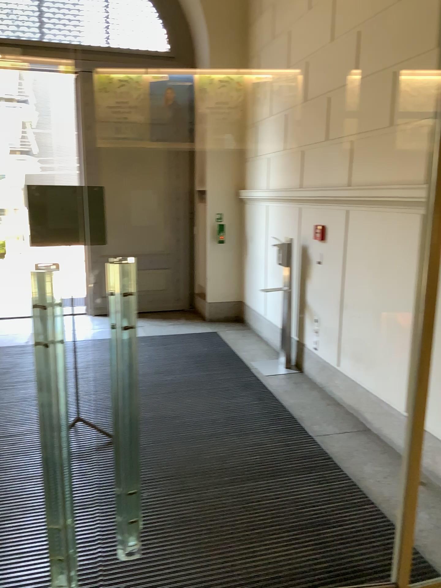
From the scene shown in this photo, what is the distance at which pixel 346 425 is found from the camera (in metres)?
3.78

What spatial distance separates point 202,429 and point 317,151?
2.52 meters

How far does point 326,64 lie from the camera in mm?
4074

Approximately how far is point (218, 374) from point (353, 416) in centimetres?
147

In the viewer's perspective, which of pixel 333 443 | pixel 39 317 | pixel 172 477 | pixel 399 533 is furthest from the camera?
pixel 333 443

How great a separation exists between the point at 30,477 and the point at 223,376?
2143 mm

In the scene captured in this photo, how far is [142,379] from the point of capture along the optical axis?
466 centimetres

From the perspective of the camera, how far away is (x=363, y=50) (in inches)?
139

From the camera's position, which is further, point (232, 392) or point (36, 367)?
point (232, 392)

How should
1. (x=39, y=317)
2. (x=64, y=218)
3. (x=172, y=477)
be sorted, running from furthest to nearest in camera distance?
(x=64, y=218) → (x=172, y=477) → (x=39, y=317)

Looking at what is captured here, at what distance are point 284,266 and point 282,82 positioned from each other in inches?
72.8

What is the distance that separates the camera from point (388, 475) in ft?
10.2

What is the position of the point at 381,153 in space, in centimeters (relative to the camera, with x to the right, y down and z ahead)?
(111, -92, 336)

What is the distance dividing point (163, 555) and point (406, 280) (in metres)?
2.17

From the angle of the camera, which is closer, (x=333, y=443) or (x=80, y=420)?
(x=333, y=443)

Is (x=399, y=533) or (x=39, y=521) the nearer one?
(x=399, y=533)

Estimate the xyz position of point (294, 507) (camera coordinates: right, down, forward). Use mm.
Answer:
(426, 1260, 2797)

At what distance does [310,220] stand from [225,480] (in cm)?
243

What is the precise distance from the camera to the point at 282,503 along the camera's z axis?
9.32 feet

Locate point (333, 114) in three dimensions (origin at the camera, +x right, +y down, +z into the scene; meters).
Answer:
(0.92, -1.40, 3.97)

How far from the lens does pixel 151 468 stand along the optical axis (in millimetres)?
3170

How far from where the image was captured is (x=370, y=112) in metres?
3.49

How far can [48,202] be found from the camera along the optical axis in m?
3.25
